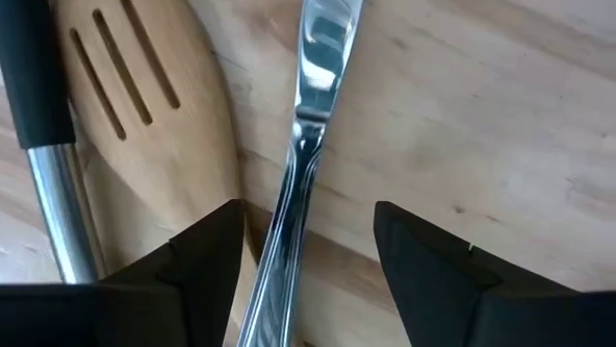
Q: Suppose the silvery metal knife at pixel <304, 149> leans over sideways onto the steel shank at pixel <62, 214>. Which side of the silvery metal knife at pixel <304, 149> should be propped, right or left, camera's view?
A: left
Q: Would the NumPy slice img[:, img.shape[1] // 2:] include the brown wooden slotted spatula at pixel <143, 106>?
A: no
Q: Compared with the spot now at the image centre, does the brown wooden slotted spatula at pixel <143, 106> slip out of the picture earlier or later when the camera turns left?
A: later
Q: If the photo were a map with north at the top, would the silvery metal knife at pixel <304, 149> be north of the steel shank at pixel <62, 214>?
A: yes
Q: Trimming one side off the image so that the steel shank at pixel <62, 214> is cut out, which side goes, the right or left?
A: left
